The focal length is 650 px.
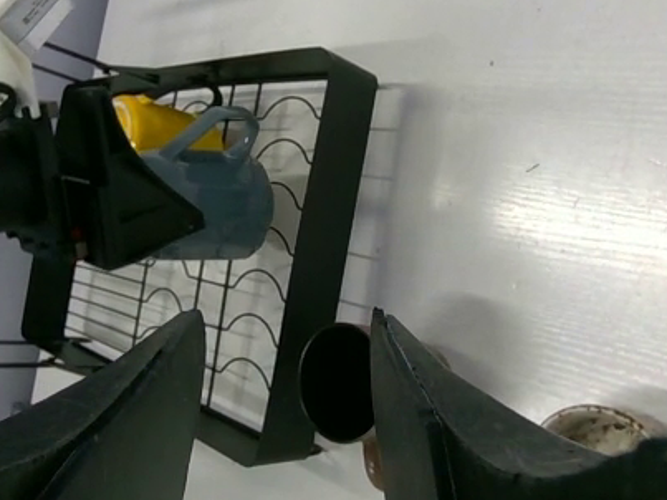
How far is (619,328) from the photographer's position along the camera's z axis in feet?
1.16

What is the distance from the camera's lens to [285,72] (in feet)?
1.65

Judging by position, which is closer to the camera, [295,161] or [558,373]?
[558,373]

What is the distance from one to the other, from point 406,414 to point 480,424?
12mm

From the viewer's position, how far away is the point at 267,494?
51.3 centimetres

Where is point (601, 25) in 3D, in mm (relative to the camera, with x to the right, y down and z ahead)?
(155, -130, 381)

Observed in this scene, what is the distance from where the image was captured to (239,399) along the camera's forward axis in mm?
533

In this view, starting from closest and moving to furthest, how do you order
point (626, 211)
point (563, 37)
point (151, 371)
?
point (151, 371)
point (626, 211)
point (563, 37)

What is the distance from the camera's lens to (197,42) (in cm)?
65.4

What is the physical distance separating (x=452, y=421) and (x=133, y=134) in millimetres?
466

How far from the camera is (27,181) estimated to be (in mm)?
345

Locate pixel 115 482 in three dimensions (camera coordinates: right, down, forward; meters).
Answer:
(-0.028, 0.030, 0.083)

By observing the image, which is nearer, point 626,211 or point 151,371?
point 151,371

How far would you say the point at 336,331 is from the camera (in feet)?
1.24

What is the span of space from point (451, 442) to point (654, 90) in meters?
0.34

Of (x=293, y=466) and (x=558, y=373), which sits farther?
(x=293, y=466)

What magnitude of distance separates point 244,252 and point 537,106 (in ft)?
0.74

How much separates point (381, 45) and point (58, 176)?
260 millimetres

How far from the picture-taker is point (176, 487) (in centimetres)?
11.8

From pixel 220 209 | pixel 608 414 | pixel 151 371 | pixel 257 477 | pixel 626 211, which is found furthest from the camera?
pixel 257 477

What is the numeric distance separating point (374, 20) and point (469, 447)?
1.542ft

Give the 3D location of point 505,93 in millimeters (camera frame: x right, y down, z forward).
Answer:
(109, -100, 417)

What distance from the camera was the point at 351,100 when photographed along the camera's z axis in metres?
0.44
